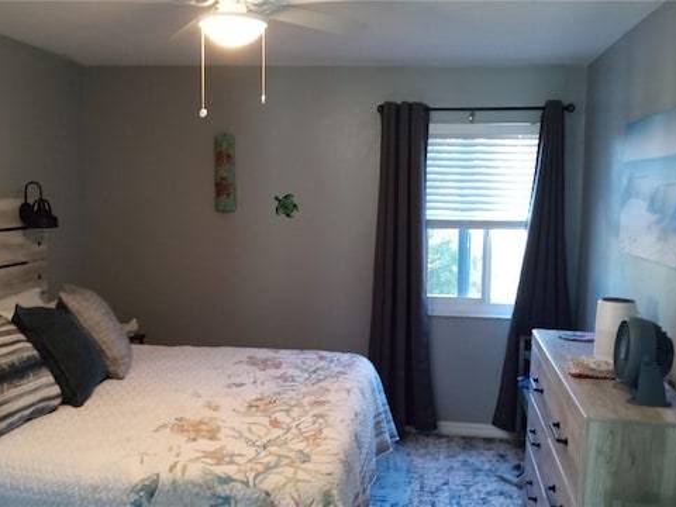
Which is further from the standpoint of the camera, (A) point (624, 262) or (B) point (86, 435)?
(A) point (624, 262)

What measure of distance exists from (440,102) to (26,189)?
250 centimetres

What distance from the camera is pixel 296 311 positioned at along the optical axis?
4099 millimetres

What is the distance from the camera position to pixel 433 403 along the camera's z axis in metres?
3.97

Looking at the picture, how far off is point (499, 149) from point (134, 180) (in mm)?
2388

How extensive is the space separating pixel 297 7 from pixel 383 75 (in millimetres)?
1270

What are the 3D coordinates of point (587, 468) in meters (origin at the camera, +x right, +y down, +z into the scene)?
(0.75, 0.64, 1.85)

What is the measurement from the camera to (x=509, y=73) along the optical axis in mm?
3810

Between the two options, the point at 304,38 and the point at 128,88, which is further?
the point at 128,88

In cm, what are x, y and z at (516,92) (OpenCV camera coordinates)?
(110, -99, 382)

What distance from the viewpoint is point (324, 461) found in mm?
2089

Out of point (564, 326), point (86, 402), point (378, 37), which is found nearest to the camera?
point (86, 402)

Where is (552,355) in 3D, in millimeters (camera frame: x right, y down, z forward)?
(873, 415, 2512)

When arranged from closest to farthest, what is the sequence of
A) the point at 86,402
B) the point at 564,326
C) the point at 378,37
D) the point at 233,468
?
the point at 233,468 → the point at 86,402 → the point at 378,37 → the point at 564,326

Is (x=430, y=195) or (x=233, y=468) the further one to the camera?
(x=430, y=195)

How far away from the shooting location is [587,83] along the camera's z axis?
3.72 meters

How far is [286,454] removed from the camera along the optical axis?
2.12 m

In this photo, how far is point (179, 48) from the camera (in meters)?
3.55

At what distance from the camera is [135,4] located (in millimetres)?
2684

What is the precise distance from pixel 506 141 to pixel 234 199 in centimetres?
177

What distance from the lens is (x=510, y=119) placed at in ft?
12.6

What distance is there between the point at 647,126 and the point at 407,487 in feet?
7.02

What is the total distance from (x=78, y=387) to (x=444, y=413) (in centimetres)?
234
